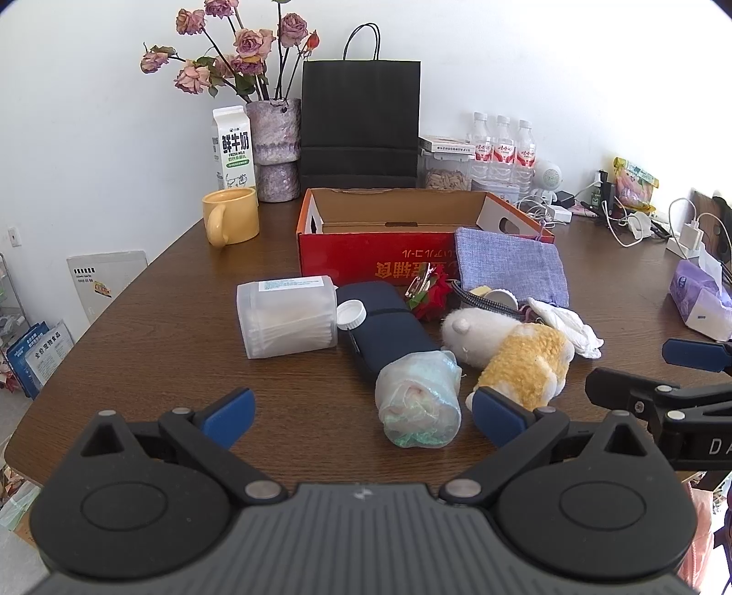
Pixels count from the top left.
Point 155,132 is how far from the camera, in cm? Maybe 73.7 centimeters.
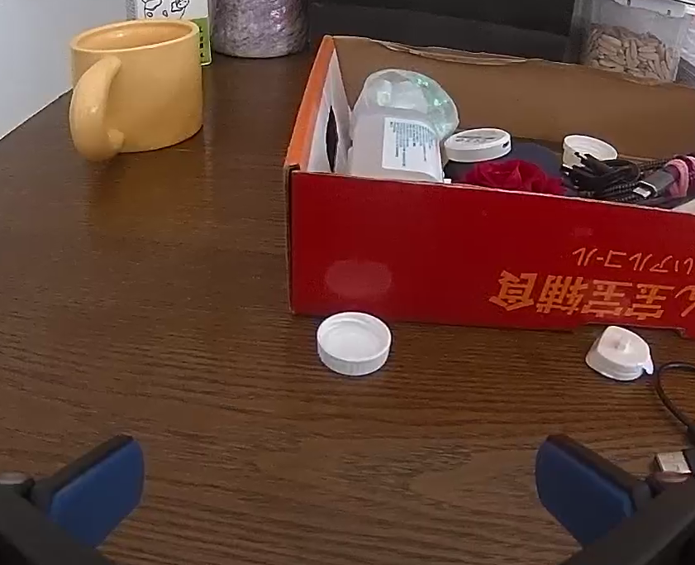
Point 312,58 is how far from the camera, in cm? Maybe 62.0 centimeters.
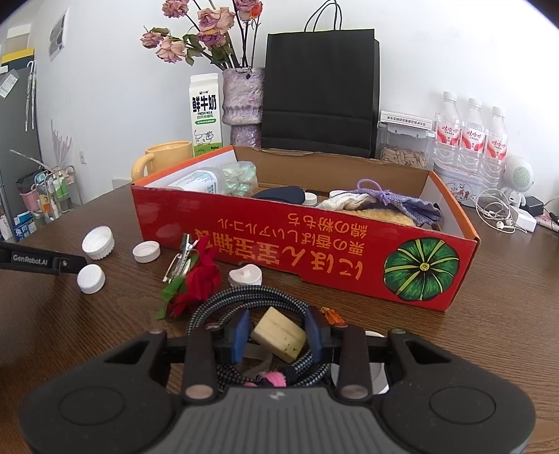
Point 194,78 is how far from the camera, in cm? Maybe 56.9 centimeters.
